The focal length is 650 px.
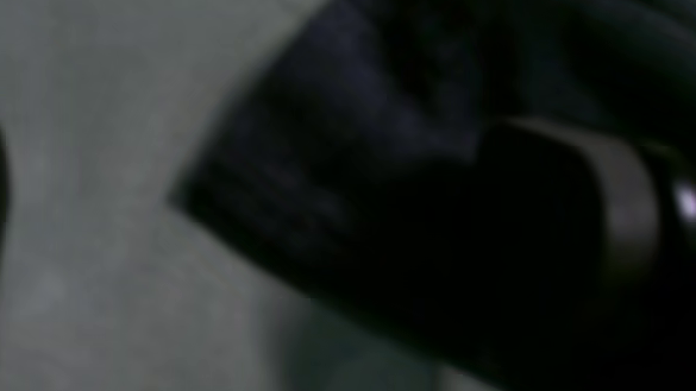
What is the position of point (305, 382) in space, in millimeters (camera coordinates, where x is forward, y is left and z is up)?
(125, 9, -36)

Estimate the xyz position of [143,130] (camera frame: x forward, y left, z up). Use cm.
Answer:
(12.3, 4.0, 1.3)

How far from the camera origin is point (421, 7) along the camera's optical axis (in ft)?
0.456

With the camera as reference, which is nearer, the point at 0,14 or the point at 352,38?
the point at 0,14

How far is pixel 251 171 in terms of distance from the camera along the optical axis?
0.128 metres

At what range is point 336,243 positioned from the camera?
130 mm

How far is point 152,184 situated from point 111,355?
0.033m

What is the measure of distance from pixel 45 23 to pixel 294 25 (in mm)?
50

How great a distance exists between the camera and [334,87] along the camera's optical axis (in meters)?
0.134

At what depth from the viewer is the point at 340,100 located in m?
0.133

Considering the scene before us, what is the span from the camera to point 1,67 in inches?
4.54

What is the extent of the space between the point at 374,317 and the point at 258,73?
0.055 meters

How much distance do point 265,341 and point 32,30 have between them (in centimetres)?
7.6

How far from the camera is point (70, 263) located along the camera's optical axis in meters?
0.115

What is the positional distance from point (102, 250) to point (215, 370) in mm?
31

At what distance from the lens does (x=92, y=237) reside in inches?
4.59

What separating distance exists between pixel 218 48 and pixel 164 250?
0.043m

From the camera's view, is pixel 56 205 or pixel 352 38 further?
pixel 352 38

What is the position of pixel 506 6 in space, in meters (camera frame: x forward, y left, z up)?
(0.130, -0.029, 0.036)

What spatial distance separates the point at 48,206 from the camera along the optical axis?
0.377ft
